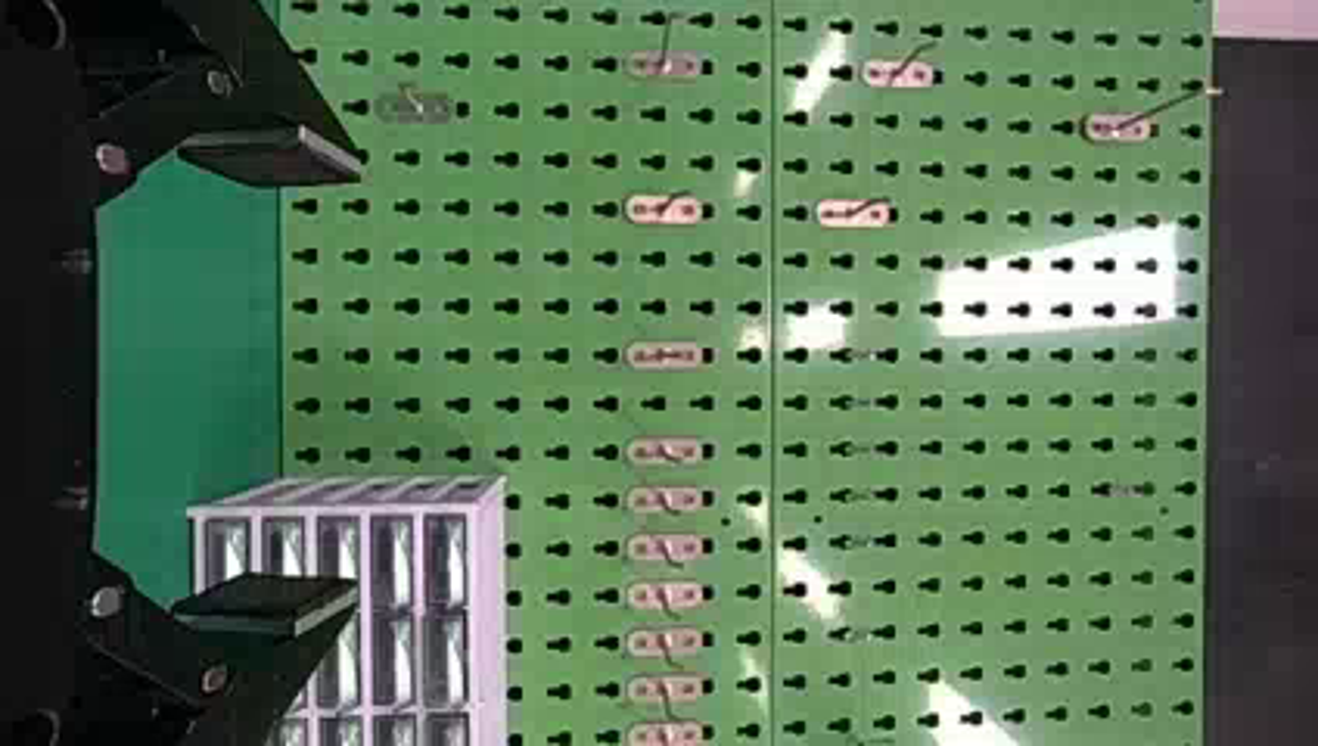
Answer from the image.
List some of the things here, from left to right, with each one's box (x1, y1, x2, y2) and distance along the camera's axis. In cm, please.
1. white plastic drawer cabinet: [190, 476, 507, 746]; 51.7 cm
2. green metal pegboard: [283, 0, 1209, 746]; 69.8 cm

